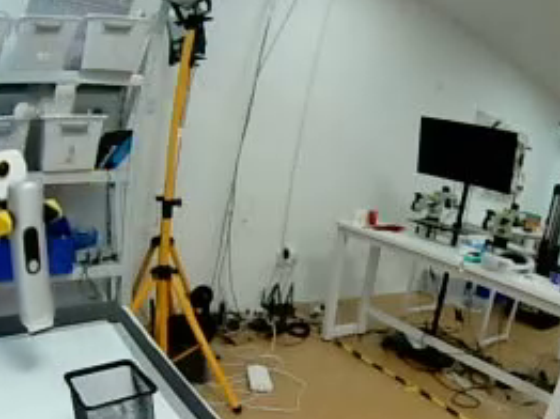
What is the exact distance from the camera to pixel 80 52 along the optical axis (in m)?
1.76

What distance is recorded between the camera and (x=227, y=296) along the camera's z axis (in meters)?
2.86

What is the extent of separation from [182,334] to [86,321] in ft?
4.76

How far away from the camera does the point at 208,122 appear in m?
2.65

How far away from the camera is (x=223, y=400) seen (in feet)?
6.26

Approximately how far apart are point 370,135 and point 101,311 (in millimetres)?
2829

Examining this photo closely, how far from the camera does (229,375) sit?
2.16 metres

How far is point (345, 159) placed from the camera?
10.661 feet

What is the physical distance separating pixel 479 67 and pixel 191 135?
9.435 feet

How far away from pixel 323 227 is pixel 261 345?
3.372 feet

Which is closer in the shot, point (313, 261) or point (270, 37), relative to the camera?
point (270, 37)

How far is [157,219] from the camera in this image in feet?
8.18

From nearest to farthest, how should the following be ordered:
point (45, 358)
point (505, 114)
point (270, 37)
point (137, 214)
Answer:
point (45, 358)
point (137, 214)
point (270, 37)
point (505, 114)

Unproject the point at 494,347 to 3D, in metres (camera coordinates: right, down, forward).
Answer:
(1.517, 0.951, 2.824)

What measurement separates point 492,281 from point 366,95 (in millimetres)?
1932

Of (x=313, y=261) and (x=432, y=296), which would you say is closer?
(x=313, y=261)

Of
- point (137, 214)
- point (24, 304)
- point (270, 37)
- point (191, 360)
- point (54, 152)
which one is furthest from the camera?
point (270, 37)

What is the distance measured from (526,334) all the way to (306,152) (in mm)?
2284

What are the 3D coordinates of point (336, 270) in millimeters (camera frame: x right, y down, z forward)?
(339, 365, 2668)

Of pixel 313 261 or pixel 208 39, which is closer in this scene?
pixel 208 39

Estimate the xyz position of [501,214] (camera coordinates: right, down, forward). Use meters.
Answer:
(1.328, -0.011, 2.524)

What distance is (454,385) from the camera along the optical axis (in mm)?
2186

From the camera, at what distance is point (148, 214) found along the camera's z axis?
8.076 ft
